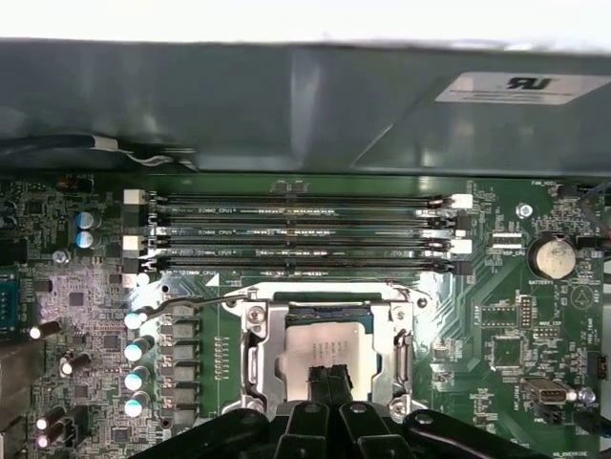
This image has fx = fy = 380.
**For this image, determine the depth of the cpu at (326, 349).**
Its depth is about 180 millimeters.

**What is the depth value of point (326, 411)?**
Looks like 109 millimeters.

**Point (300, 310) is how far from the camera?**
I'd say 183 millimeters.

**Give me the range from the camera to the socket at (256, 360).**
It's 179 millimeters away.

